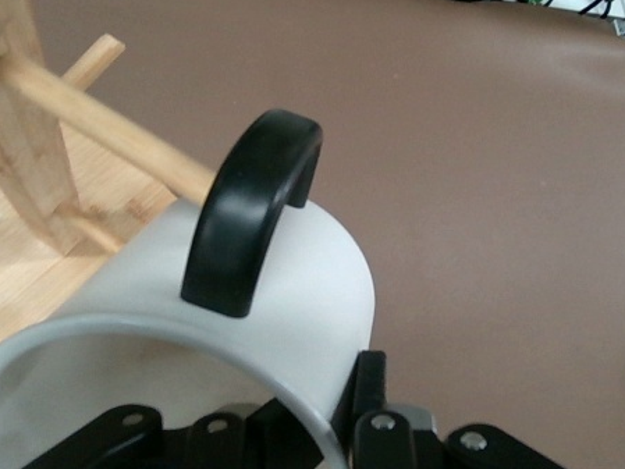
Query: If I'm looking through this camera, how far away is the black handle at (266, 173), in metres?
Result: Approx. 0.12 metres.
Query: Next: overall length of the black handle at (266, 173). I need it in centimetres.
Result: Approx. 5 centimetres.
